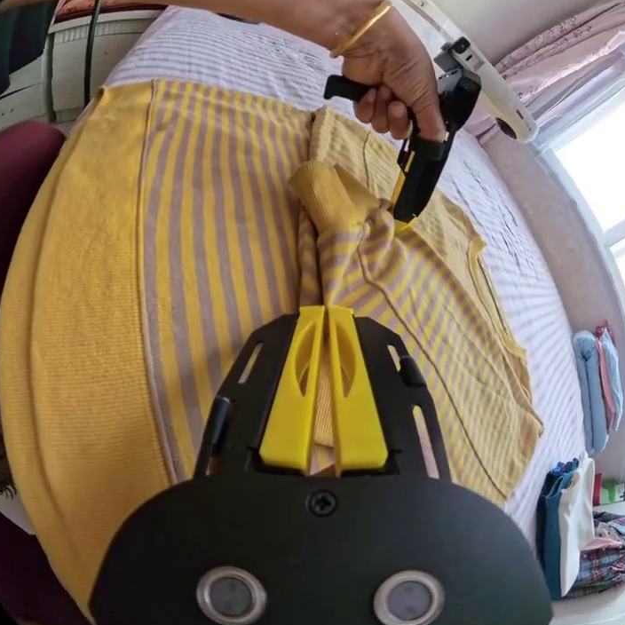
Looking through the camera, the spot at pixel x=479, y=255 is about 47.2 cm away.
The distance between the lens and the spot at pixel x=234, y=221 is 20.8 cm.
The vector from the spot at pixel x=242, y=104 to the spot at pixel x=366, y=90 has a length of 20.7 cm.
